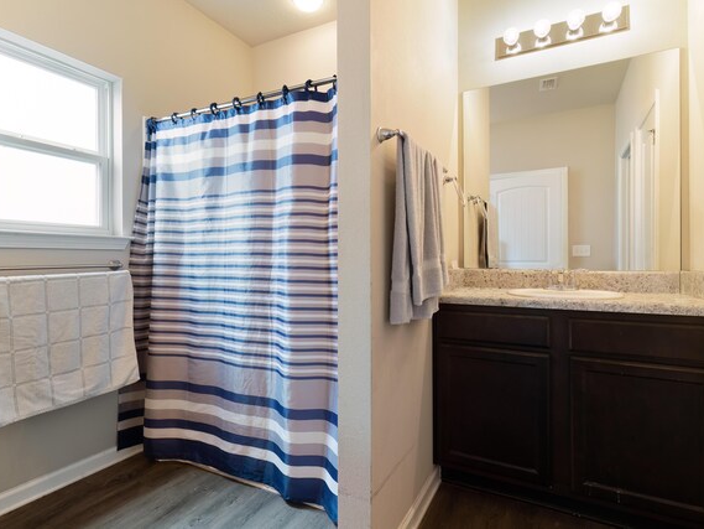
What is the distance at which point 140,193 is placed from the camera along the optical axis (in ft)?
6.93

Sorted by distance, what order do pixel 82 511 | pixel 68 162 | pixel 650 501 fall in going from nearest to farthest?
pixel 650 501 < pixel 82 511 < pixel 68 162

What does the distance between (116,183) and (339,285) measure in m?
1.56

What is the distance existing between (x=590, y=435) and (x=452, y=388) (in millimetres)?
570

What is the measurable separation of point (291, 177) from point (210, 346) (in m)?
0.97

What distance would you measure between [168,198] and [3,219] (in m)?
0.67

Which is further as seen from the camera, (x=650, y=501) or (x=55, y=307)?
(x=55, y=307)

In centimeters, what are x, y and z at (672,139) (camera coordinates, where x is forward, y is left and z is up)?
(173, -155, 60)

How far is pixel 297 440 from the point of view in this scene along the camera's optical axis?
63.5 inches

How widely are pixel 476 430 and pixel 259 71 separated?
2.82 meters

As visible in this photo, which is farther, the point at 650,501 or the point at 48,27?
the point at 48,27

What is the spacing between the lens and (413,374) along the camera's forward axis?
1549 millimetres

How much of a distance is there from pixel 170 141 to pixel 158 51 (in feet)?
2.08

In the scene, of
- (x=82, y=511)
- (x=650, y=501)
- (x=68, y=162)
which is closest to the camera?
(x=650, y=501)

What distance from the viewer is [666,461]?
1356mm

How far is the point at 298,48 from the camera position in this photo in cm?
264

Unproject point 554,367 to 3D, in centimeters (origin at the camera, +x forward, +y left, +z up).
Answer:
(152, -86, -43)

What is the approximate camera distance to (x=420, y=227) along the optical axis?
1369mm

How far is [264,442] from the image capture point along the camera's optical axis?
1772mm

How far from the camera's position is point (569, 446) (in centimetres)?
150

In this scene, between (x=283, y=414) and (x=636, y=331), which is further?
(x=283, y=414)

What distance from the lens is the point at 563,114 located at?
6.50 ft

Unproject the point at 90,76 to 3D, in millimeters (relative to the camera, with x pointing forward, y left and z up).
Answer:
(1967, 1363, 984)
